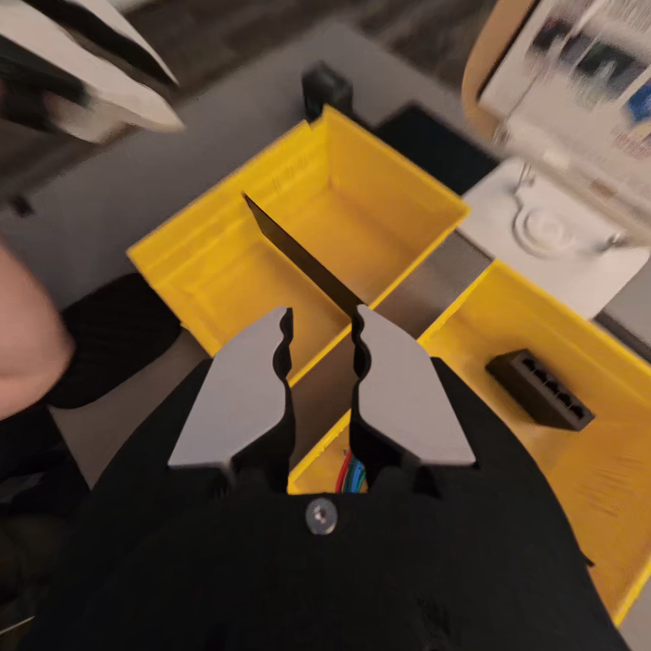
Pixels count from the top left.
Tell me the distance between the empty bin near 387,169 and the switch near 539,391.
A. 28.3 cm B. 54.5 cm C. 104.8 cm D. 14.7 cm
A
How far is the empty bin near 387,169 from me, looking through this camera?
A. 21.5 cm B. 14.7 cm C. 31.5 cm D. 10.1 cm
C
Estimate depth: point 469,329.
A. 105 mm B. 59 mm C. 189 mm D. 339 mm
D
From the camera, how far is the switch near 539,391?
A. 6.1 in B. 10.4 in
B
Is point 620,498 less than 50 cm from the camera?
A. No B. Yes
B
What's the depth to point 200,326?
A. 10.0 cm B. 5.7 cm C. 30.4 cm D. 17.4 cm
C
